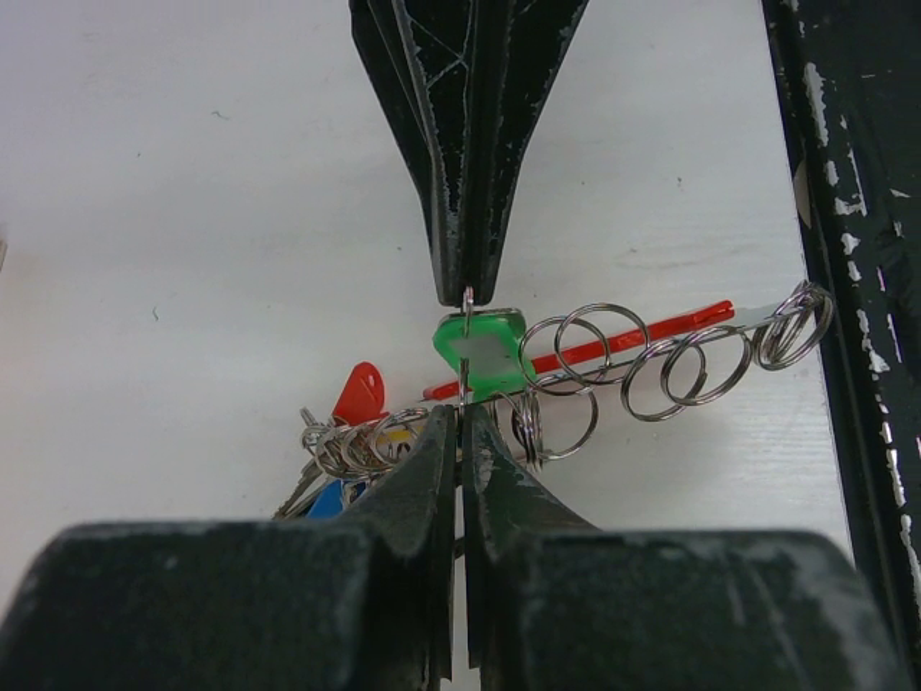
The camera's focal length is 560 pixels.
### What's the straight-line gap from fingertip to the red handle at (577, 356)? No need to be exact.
It's 0.08 m.

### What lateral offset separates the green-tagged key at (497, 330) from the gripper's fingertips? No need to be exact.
Roughly 0.01 m right.

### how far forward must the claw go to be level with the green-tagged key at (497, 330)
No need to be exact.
It's 0.01 m.

